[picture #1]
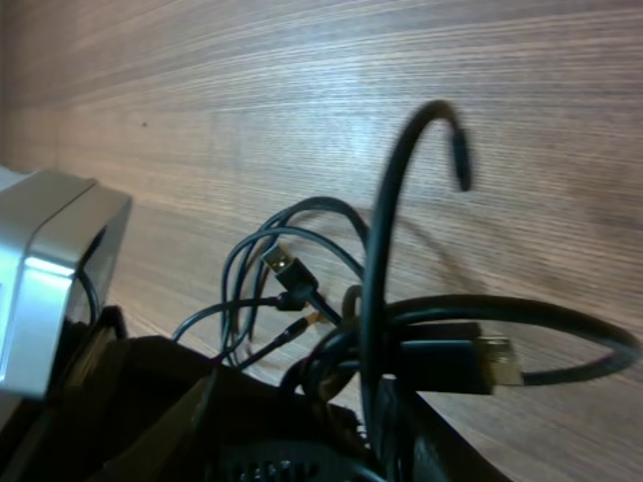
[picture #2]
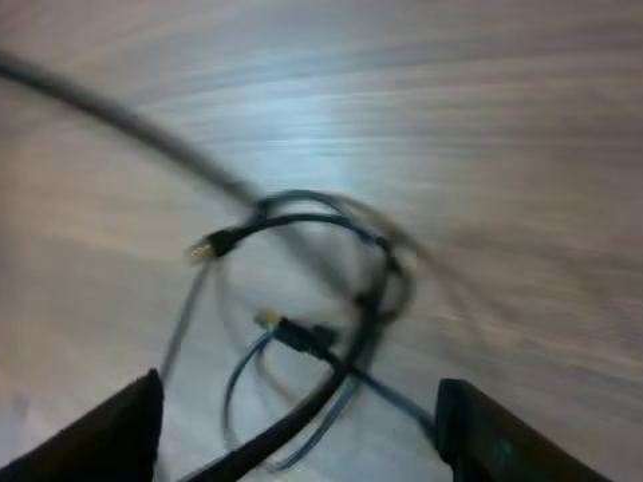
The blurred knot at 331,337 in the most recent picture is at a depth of 11.8 in.
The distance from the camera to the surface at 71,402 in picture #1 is 4.6 in.
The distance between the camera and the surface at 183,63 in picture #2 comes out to 14.3 in.
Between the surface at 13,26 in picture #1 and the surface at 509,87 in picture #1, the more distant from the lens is the surface at 13,26 in picture #1.
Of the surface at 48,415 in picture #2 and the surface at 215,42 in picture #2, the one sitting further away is the surface at 48,415 in picture #2.
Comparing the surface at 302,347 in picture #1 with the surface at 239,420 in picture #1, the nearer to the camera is the surface at 239,420 in picture #1.
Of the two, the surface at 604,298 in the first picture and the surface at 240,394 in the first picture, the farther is the surface at 604,298 in the first picture.
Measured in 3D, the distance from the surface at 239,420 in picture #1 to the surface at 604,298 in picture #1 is 7.5 in.
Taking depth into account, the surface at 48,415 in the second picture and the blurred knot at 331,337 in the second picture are 17.8 in apart.
